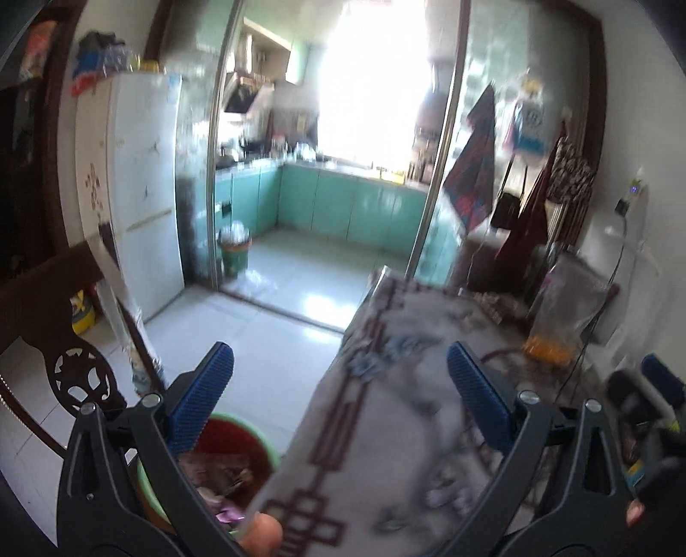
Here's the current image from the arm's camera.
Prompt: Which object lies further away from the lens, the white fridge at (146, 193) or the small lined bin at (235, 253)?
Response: The small lined bin

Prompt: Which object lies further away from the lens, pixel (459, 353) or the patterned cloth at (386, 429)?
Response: The patterned cloth at (386, 429)

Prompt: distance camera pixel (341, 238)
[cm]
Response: 287.8 cm

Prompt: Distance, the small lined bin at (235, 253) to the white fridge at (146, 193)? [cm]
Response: 84.1 cm

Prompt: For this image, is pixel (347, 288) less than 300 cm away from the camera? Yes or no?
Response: Yes

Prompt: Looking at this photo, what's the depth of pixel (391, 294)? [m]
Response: 0.682 m

